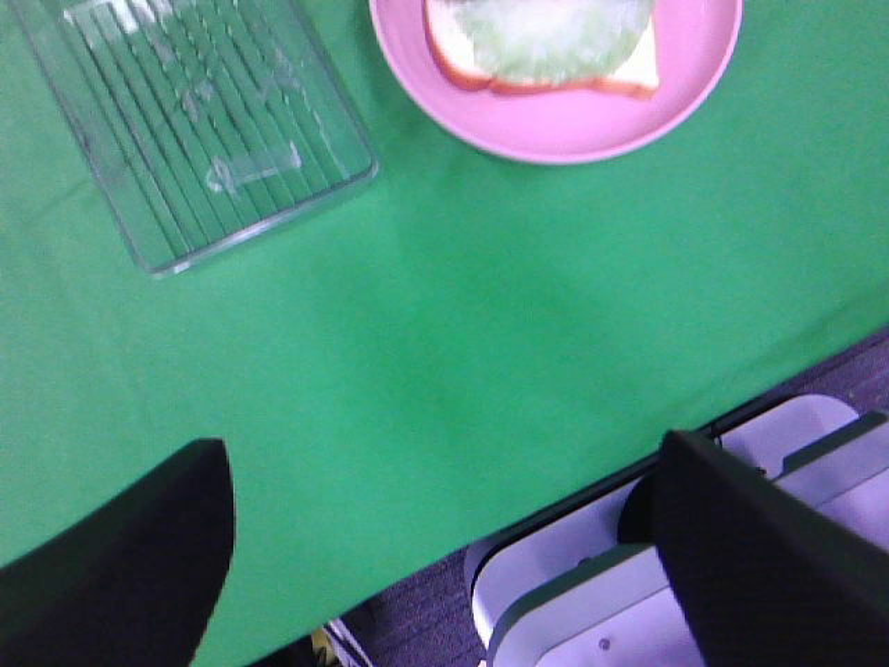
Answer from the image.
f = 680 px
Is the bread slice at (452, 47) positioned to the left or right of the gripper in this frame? right
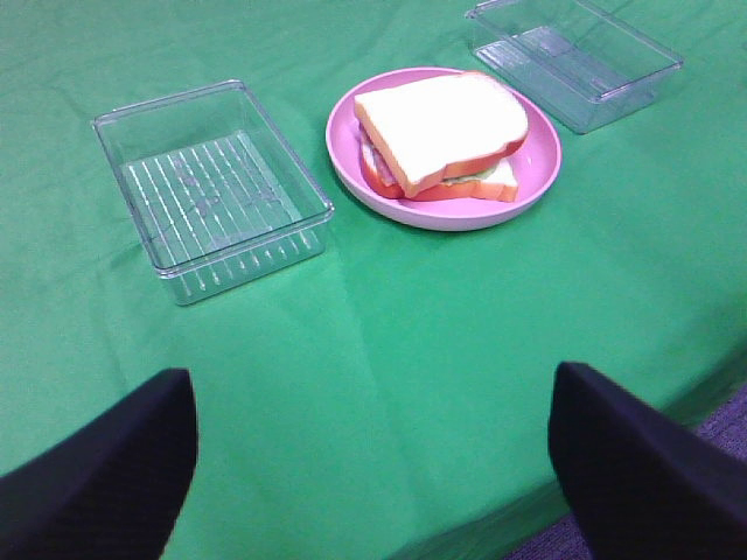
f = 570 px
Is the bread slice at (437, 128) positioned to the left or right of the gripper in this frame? right
